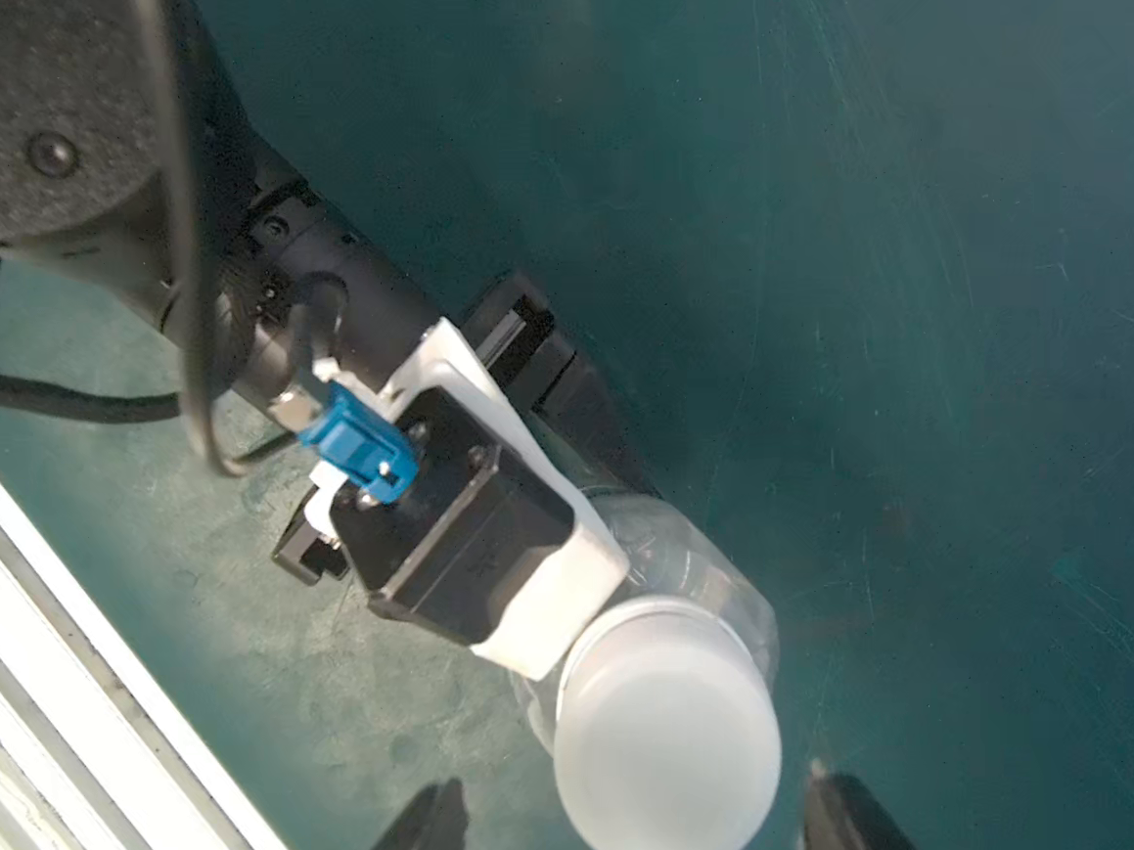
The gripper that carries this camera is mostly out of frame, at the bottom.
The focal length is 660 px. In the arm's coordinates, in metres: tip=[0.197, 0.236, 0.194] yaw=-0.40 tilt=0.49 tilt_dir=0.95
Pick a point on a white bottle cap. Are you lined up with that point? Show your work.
White bottle cap: at (665, 743)
Spot straight below the gripper: (615, 760)
Gap right in the image: about 0.009 m
Gap up in the image: about 0.003 m
Image right, in the arm's axes = (cos(yaw), sin(yaw)) = (cos(-0.40), sin(-0.40)) = (0.921, -0.389)
Image up, in the arm's axes = (-sin(yaw), cos(yaw)) = (0.389, 0.921)
Move = gap right * image right + gap up * image up = 0.009 * (0.921, -0.389) + 0.003 * (0.389, 0.921) = (0.009, -0.001) m
Target = tip + move = (0.197, 0.236) + (0.009, -0.001) = (0.206, 0.235) m
Length of the move = sqrt(0.009^2 + (-0.001)^2) = 0.009 m
Lined up (within 0.02 m)? 0.009 < 0.02, so yes
